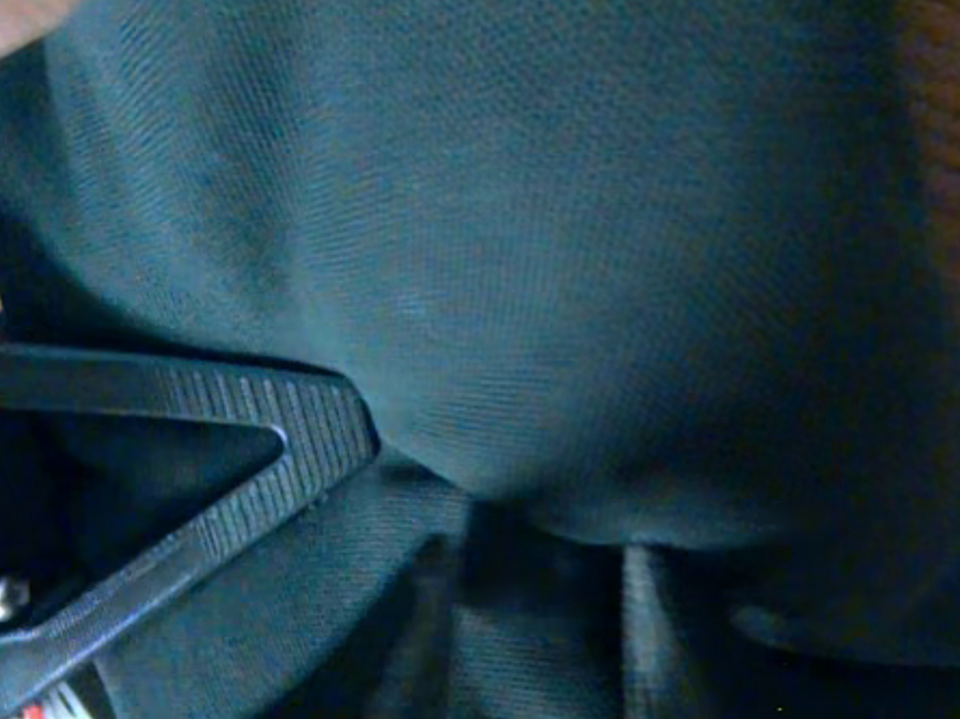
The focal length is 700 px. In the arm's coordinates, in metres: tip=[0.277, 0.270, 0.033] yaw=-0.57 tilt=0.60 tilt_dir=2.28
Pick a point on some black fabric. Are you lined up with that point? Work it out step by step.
Black fabric: at (499, 180)
Spot straight below the gripper: (543, 587)
Gap right in the picture: about -0.005 m
Gap up in the picture: about 0.054 m
Picture right, in the arm's axes = (cos(yaw), sin(yaw)) = (cos(-0.57), sin(-0.57)) = (0.842, -0.540)
Picture up, in the arm's axes = (-sin(yaw), cos(yaw)) = (0.540, 0.842)
Move = gap right * picture right + gap up * picture up = -0.005 * (0.842, -0.540) + 0.054 * (0.540, 0.842) = (0.025, 0.048) m
Goal = tip + move = (0.277, 0.270) + (0.025, 0.048) = (0.302, 0.318) m
Length of the move = sqrt(0.025^2 + 0.048^2) = 0.054 m
Lined up (within 0.02 m)? 0.054 >= 0.02, so no
